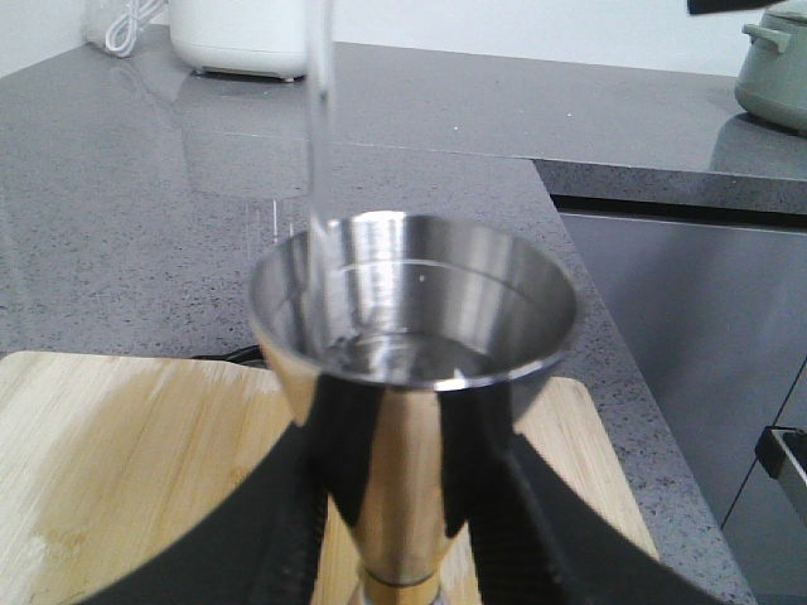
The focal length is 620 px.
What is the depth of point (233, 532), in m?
0.07
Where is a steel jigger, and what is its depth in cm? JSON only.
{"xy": [449, 318], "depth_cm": 11.3}
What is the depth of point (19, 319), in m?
0.34
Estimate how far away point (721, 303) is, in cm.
76.2
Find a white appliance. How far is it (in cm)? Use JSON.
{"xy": [240, 37], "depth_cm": 80.5}
